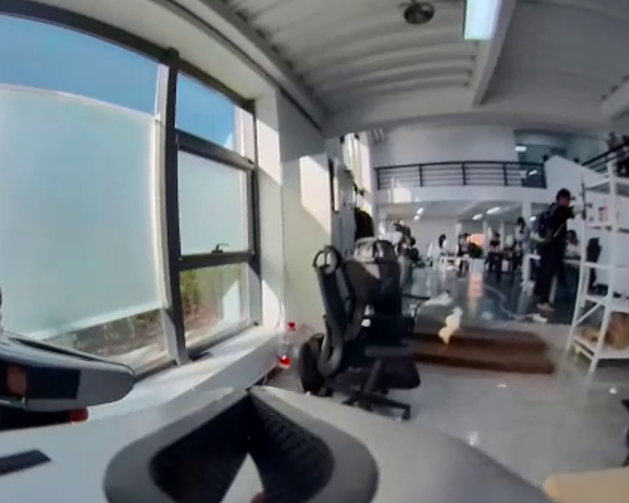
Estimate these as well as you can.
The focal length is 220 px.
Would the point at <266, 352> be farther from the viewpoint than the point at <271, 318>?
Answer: no
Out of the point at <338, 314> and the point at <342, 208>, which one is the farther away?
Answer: the point at <342, 208>
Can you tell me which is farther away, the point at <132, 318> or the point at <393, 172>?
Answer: the point at <393, 172>
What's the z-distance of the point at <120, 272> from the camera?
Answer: 0.90 m
